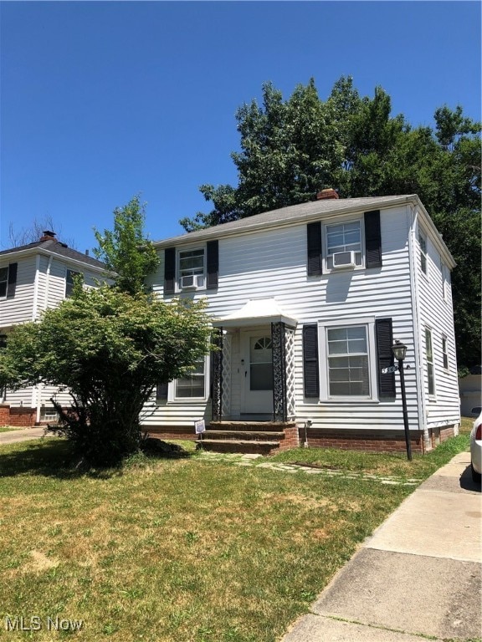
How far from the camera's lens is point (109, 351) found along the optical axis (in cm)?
762

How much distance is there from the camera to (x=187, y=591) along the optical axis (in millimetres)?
3469

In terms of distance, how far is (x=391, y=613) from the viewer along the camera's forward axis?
3129 millimetres

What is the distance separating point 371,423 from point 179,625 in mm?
8200

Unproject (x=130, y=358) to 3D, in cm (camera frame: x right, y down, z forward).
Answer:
(-182, 62, 784)

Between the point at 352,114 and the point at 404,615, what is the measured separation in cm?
2780

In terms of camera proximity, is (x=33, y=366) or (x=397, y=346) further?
(x=397, y=346)

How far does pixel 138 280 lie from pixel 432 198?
47.6 feet

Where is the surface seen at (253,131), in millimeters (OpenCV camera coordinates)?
(715, -10451, 26172)

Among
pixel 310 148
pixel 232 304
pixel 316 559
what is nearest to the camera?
pixel 316 559

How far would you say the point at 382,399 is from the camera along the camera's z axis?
10461 mm

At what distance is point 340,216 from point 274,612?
9781mm

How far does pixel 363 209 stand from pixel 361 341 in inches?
123

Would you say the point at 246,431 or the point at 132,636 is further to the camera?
the point at 246,431

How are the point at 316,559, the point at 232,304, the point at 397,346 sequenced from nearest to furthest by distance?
the point at 316,559 → the point at 397,346 → the point at 232,304

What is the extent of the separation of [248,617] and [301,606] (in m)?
0.40

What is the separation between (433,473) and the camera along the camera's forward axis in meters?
7.82

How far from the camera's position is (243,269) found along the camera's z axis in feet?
41.7

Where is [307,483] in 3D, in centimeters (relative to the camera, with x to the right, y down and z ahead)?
(94, 230, 672)

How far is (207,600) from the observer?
10.9 feet

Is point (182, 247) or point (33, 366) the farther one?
point (182, 247)

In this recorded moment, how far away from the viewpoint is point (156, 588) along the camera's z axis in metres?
3.51

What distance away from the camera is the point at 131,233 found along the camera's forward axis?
1510 centimetres
